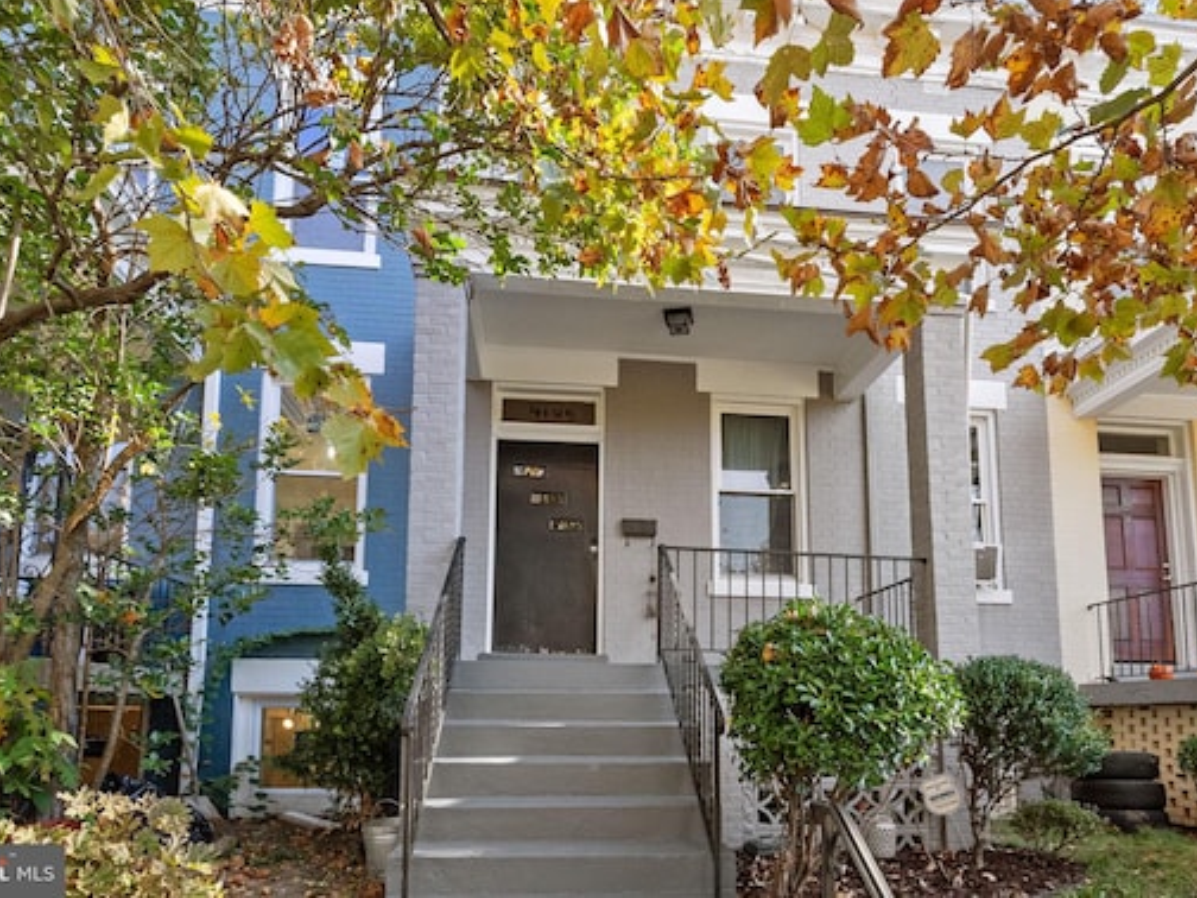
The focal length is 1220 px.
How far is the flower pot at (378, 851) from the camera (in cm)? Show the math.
Opposite edges: (381, 817), (380, 878)
Actual size ≈ 35.7 cm
Apparent size = sqrt((381 - 380)^2 + (878 - 817)^2) = 61 px
Distance = focal length * actual size / apparent size = 1220 * 35.7 / 61 = 714.0 cm
